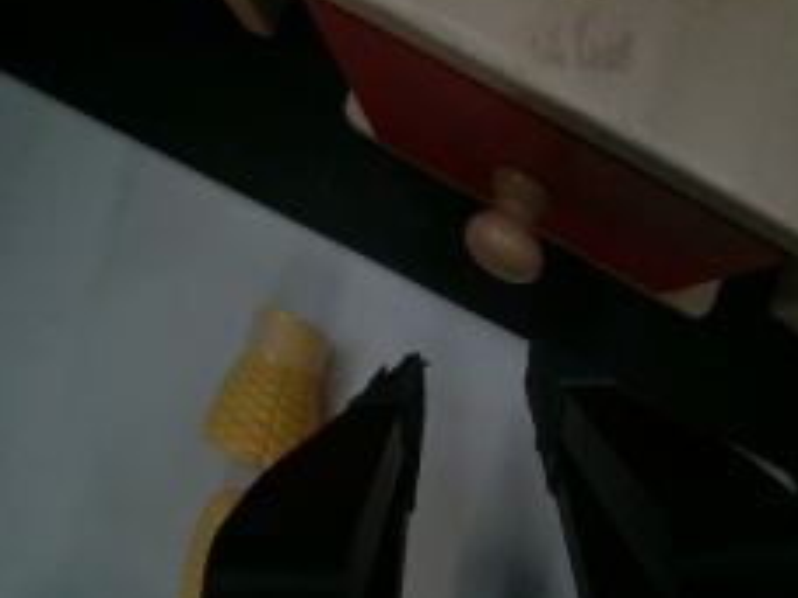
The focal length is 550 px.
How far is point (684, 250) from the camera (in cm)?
15.8
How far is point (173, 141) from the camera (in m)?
0.23
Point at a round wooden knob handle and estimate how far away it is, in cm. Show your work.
Position in the image: (502, 239)
Edges: (471, 221), (533, 228)
Apparent size = √((533 − 471)² + (228 − 221)²) = 62 px
True size ≈ 2.0 cm
Distance from the camera = focal length × true size / apparent size = 550 × 2.0 / 62 = 17.7 cm
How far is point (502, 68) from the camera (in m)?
0.12
